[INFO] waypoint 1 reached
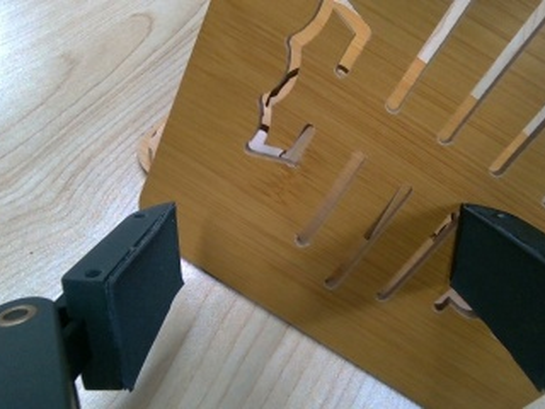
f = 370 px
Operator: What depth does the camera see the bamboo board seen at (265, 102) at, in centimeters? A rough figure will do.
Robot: 9
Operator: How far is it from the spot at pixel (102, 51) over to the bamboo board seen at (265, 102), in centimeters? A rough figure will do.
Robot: 11
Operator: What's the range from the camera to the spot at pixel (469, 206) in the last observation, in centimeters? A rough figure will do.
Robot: 8
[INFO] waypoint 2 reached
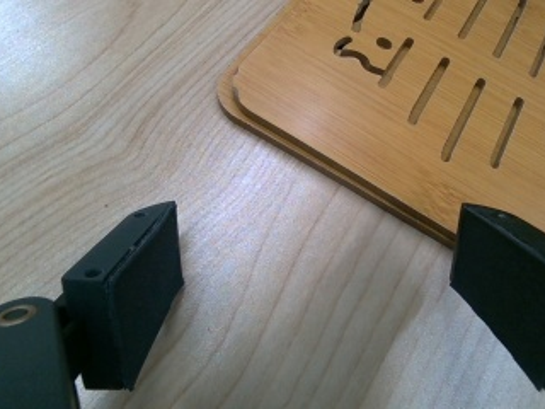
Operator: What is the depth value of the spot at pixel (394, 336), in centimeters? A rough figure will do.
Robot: 10
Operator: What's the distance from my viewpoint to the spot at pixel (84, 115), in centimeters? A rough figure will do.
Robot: 12
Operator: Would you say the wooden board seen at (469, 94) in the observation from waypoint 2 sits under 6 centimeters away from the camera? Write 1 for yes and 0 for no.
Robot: 0
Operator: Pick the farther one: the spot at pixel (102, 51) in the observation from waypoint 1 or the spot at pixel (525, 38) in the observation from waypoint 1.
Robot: spot at pixel (102, 51) in the observation from waypoint 1
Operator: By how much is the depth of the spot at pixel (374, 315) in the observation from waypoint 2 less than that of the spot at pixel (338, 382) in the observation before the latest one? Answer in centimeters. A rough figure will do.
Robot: 2
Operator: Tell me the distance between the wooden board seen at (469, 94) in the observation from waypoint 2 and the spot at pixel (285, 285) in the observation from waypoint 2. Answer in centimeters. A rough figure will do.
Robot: 9
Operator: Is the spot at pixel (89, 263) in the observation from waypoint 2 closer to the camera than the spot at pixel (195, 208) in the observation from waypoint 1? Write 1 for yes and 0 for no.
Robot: 1
